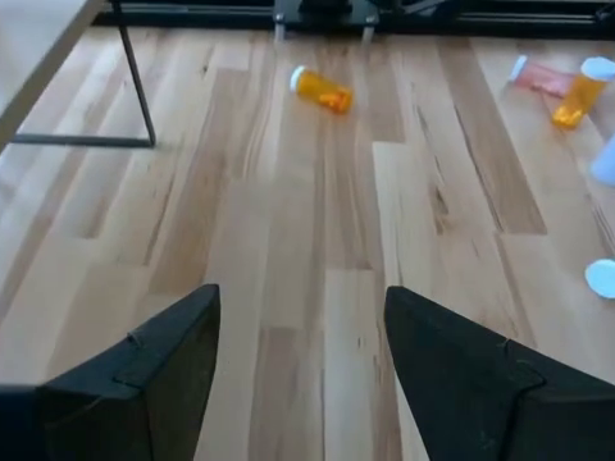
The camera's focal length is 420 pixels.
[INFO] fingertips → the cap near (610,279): 28.6 cm
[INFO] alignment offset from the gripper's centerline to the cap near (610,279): right by 22.4 cm and down by 7.2 cm
